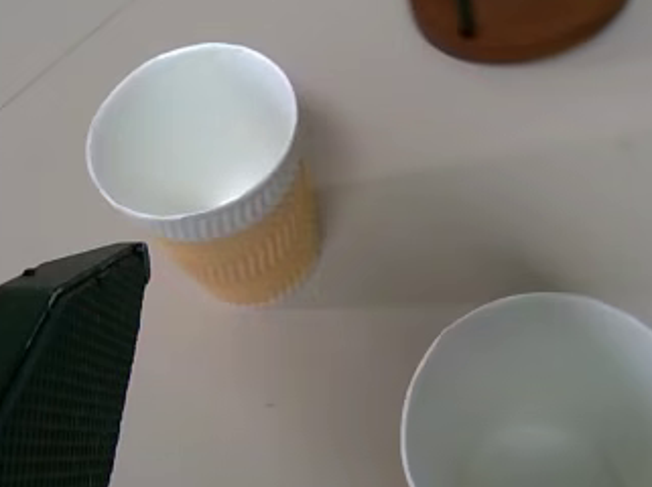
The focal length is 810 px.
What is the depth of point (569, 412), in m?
0.246
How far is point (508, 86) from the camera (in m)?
0.361
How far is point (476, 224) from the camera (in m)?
0.330
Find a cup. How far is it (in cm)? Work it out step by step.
Location: (193, 149)
Endpoints: (129, 75), (317, 248)
Size in pixels = sqrt((317 - 129)^2 + (248 - 75)^2) = 255 px
Physical size: about 9.8 cm
Depth = focal length * physical size / size in pixels = 810 * 9.8 / 255 = 31.1 cm
